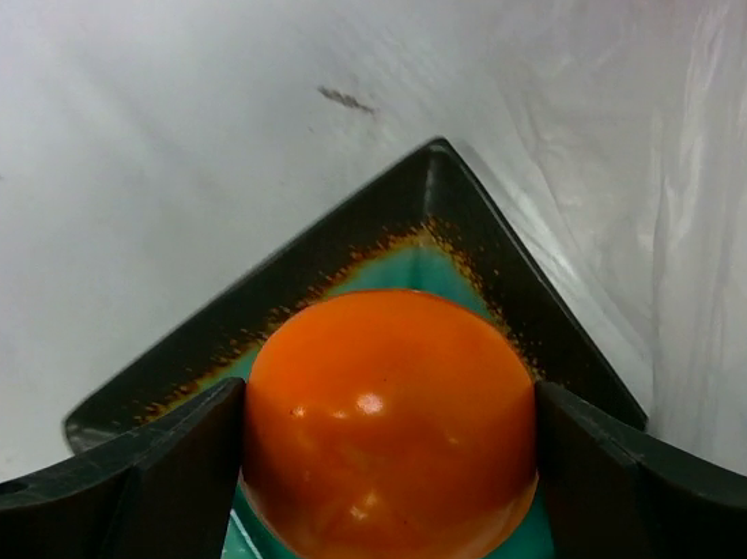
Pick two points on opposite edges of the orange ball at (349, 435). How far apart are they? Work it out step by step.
True span ≈ 6.9 cm
Edge pixels: (245, 435), (534, 435)
Span in the image = 534 - 245 = 289 px
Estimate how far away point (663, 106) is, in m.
0.194
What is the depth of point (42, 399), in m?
0.256
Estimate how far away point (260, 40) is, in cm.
22.9
